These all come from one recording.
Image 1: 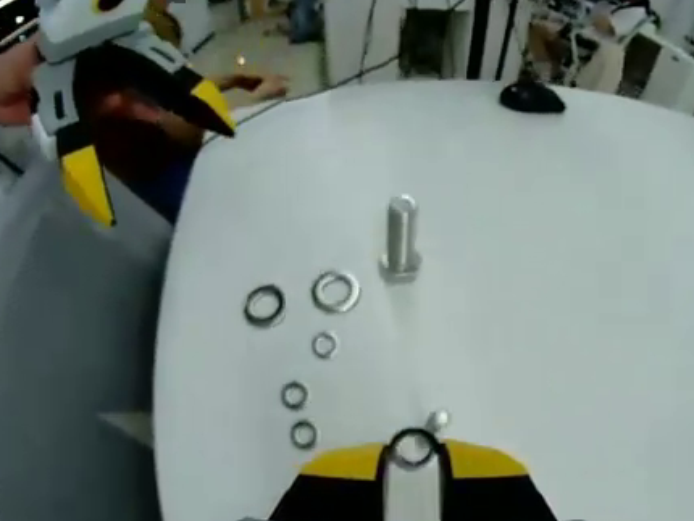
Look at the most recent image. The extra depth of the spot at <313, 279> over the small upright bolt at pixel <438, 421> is 12.7 cm.
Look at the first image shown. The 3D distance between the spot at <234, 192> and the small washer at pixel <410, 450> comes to 29.6 cm.
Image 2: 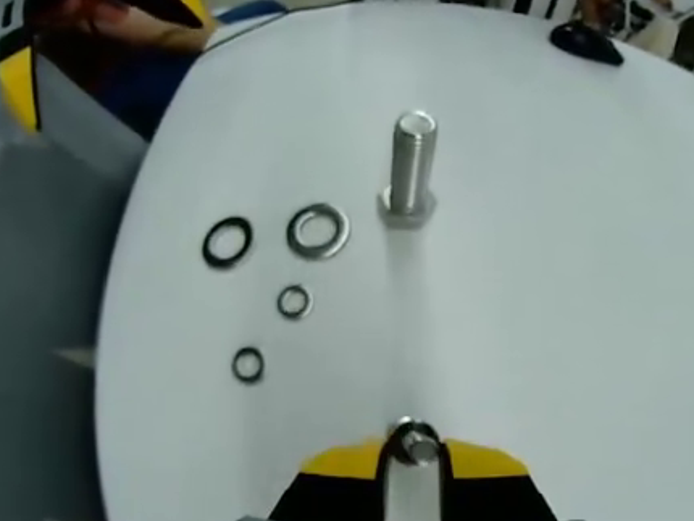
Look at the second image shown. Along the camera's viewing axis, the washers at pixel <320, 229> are 19.6 cm out.
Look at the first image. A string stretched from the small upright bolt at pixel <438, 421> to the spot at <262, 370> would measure 13.1 cm.
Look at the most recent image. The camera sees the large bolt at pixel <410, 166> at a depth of 15.4 cm.
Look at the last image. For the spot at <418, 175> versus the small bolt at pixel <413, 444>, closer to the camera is the small bolt at pixel <413, 444>.
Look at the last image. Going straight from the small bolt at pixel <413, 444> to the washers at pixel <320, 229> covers 12.6 cm.
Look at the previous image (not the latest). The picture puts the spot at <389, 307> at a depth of 24.3 cm.
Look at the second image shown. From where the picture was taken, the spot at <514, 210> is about 19.0 cm away.
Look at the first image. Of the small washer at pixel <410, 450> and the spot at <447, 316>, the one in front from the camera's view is the small washer at pixel <410, 450>.
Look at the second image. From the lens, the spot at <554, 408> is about 13.5 cm away.
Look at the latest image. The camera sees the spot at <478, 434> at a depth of 13.5 cm.
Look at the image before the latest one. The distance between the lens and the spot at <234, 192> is 34.8 cm.
